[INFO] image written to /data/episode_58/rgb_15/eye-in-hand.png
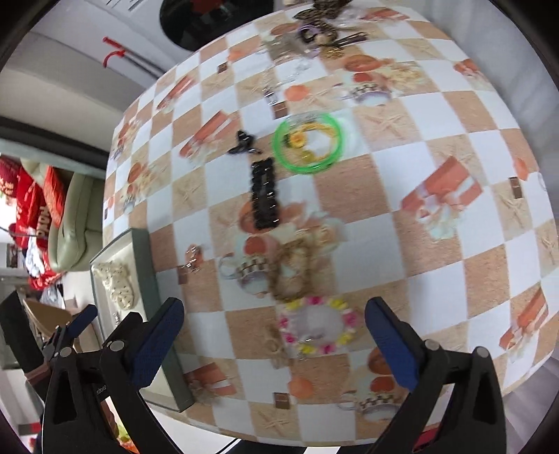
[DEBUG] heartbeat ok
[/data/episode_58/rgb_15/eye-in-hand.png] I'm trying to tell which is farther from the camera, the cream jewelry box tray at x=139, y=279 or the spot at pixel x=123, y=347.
cream jewelry box tray at x=139, y=279

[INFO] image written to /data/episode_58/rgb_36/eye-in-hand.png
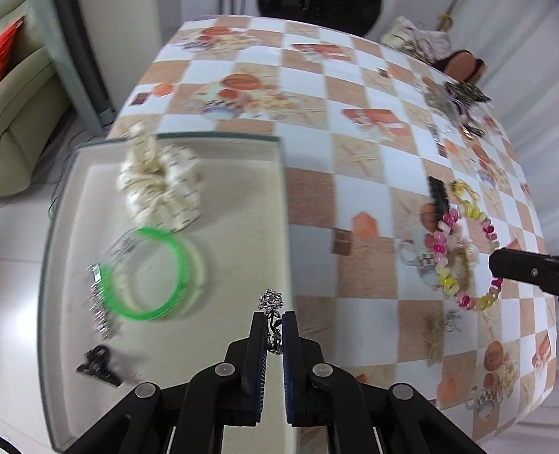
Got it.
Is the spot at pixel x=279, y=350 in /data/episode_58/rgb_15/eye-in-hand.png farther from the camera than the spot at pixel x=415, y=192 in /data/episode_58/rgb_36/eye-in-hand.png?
No

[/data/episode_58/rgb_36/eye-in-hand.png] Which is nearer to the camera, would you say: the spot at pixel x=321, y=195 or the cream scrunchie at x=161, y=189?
cream scrunchie at x=161, y=189

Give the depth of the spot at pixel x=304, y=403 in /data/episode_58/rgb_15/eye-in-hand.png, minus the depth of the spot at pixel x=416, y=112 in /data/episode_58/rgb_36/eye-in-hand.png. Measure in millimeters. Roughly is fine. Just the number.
-160

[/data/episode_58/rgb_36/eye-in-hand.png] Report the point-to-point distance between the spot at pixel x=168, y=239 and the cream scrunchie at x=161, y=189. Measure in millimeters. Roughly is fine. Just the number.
42

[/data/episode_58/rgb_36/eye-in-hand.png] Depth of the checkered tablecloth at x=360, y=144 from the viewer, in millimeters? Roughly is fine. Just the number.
293

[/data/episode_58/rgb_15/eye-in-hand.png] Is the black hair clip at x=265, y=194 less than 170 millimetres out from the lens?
No

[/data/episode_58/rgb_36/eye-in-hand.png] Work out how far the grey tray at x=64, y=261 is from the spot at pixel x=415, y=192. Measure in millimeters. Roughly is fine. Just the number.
387

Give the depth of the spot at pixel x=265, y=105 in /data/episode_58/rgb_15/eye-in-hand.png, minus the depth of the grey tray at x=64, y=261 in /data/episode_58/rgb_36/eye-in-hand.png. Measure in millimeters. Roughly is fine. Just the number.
65

